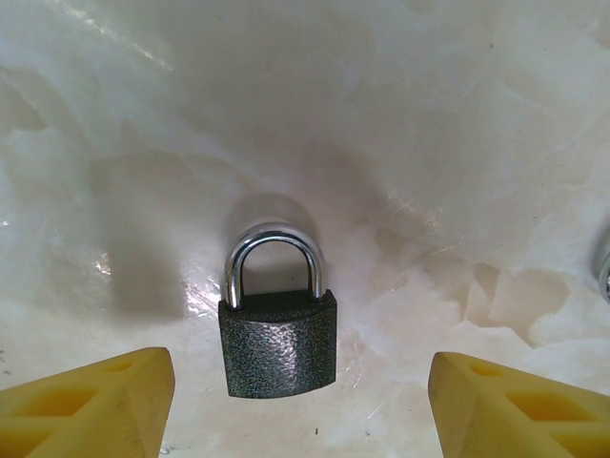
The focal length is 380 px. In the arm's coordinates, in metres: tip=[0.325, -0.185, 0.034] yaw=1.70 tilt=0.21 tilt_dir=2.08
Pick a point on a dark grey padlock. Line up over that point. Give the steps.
Dark grey padlock: at (278, 344)
Spot straight below the gripper: (295, 347)
Offset right in the picture ≈ -0.005 m
Offset up in the picture ≈ 0.002 m
Picture right, in the arm's axes = (cos(yaw), sin(yaw)) = (cos(1.70), sin(1.70)) = (-0.129, 0.992)
Picture up, in the arm's axes = (-sin(yaw), cos(yaw)) = (-0.992, -0.129)
Move = offset right × picture right + offset up × picture up = -0.005 × (-0.129, 0.992) + 0.002 × (-0.992, -0.129) = (-0.001, -0.005) m
Goal = tip + move = (0.325, -0.185) + (-0.001, -0.005) = (0.324, -0.190) m
Distance to move = √((-0.001)² + (-0.005)²) = 0.005 m
Lined up before the move (within 0.02 m)? 0.005 < 0.02, so yes
